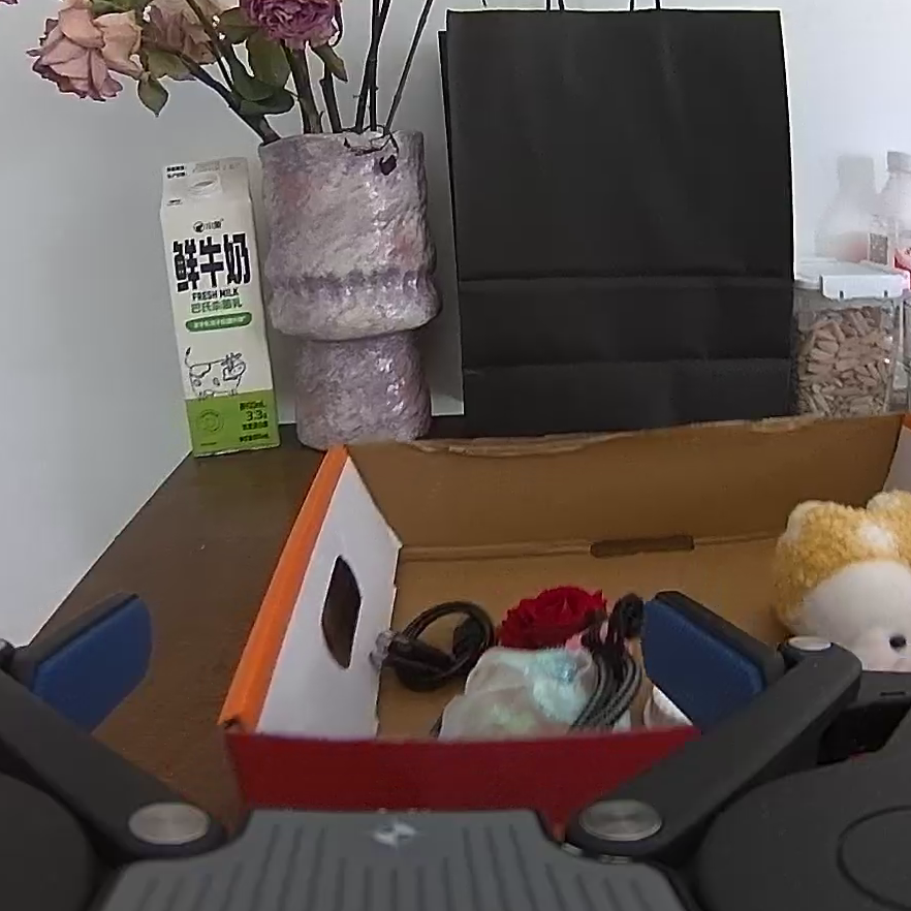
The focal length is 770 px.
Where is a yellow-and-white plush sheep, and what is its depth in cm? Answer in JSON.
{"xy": [870, 575], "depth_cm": 26.3}
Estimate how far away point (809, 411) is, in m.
0.555
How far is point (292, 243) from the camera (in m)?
0.544
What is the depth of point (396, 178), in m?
0.533
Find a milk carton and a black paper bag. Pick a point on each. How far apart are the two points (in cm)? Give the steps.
Milk carton: at (219, 307), depth: about 58.3 cm
Black paper bag: at (622, 234), depth: about 53.0 cm
Gap in the image plane: about 30.3 cm
Depth gap = 58.3 - 53.0 = 5.3 cm
Distance = sqrt(gap in the image plane^2 + depth gap^2) = sqrt(30.3^2 + 5.3^2) = 30.8 cm
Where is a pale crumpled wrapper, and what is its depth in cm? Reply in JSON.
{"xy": [534, 694], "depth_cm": 21.6}
